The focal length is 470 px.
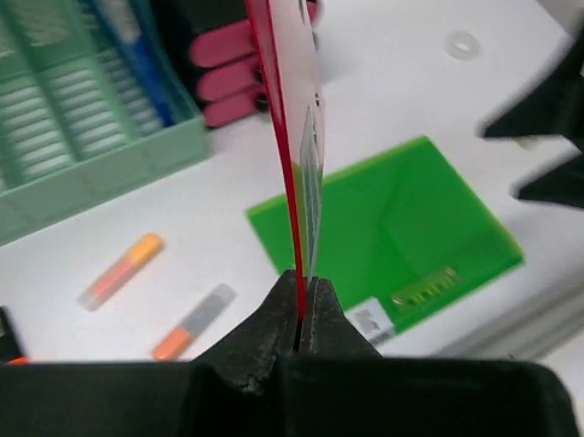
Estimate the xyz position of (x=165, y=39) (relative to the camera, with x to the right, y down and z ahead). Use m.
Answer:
(-0.161, -0.229, 0.622)

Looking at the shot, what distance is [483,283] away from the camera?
62.1 centimetres

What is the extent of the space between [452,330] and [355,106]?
377 mm

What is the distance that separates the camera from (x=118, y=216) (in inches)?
25.43

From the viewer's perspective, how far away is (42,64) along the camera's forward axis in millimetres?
743

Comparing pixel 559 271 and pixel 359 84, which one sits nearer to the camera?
pixel 559 271

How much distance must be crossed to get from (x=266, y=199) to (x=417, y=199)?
216 millimetres

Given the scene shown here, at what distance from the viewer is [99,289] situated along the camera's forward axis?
1.925 ft

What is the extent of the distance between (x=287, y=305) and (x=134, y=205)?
0.584 m

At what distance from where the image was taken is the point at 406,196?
0.678 metres

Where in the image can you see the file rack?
(39, 118)

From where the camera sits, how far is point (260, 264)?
0.621 metres

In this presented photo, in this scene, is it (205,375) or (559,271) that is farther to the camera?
(559,271)

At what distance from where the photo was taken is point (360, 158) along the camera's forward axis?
27.87 inches

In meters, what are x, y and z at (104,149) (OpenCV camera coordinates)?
(-0.264, -0.097, 0.690)

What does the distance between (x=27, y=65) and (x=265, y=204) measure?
1.360ft

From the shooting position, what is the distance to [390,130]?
736 mm

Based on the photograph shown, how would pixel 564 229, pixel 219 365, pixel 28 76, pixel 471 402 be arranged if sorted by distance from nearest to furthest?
pixel 471 402
pixel 219 365
pixel 564 229
pixel 28 76
